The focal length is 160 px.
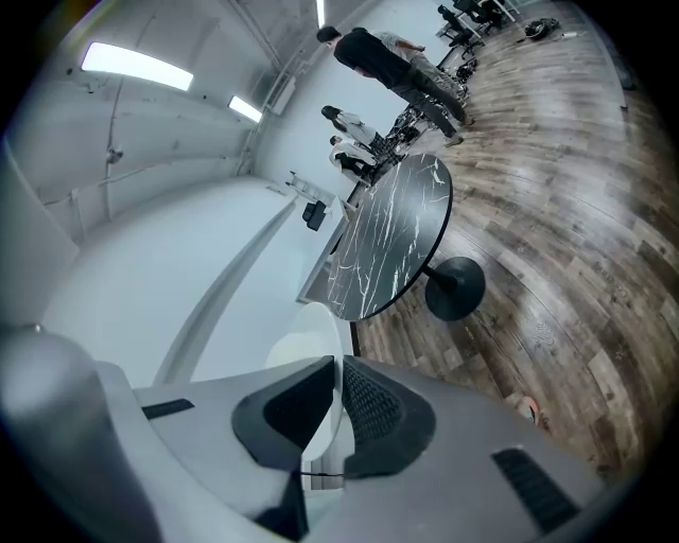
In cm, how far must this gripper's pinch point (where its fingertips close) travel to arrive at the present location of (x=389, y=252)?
44.0

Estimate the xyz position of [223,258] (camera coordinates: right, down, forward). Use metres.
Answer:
(-1.169, -0.188, 1.412)

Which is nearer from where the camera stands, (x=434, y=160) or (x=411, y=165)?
(x=434, y=160)

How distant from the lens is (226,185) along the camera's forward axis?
8.895ft

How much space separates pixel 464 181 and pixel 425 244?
1336 millimetres

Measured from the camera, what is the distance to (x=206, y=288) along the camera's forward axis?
3.537 feet

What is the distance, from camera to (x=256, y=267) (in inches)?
67.41

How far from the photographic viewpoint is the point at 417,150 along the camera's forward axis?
1.984 meters

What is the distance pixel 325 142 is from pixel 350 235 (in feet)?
13.957

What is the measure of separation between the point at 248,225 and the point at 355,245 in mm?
1959

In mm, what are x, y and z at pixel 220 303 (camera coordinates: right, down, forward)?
(-999, 226, 1159)

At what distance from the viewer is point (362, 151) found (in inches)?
99.29

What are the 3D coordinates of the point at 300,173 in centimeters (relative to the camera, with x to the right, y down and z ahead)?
(-110.0, -296.0, 406.3)

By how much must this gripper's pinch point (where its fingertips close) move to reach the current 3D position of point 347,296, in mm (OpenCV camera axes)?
(40, 28, 548)

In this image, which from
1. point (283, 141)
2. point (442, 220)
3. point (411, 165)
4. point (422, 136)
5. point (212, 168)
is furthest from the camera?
point (283, 141)

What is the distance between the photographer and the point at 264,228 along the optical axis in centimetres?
228.3

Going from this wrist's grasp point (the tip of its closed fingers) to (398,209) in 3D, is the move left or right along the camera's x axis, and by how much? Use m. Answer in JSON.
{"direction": "right", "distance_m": 0.221}

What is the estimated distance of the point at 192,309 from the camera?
0.916m

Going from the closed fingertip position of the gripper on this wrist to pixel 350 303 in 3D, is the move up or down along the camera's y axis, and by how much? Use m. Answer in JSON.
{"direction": "down", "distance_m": 0.050}

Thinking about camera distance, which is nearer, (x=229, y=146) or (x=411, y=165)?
(x=411, y=165)

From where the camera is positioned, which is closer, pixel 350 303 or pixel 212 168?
pixel 350 303

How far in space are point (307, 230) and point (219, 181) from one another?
2.274 metres

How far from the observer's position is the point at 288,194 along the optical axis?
3942 mm

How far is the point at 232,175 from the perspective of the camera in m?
3.193

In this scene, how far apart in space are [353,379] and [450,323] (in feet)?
3.477

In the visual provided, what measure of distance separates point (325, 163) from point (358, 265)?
4.479 m

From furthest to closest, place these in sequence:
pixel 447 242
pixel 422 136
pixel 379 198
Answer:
1. pixel 422 136
2. pixel 447 242
3. pixel 379 198
